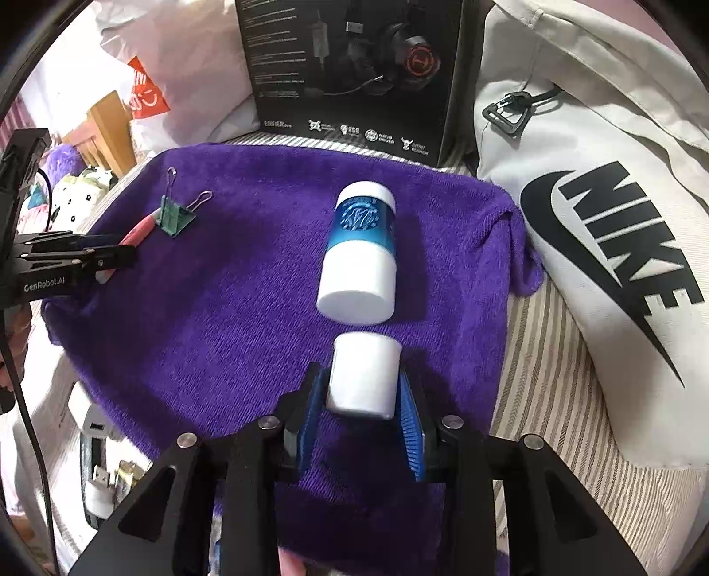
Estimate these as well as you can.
Query: How wide is the small white cylinder, for grasping purposes in cm?
Result: 2.8
Query: Which lies at a shorter distance from the camera: the small white cylinder or the black headset box?
Result: small white cylinder
Query: Distance between the black headset box at (355, 67) and the blue-and-white bottle at (361, 253) please
(in cm)
Result: 17.8
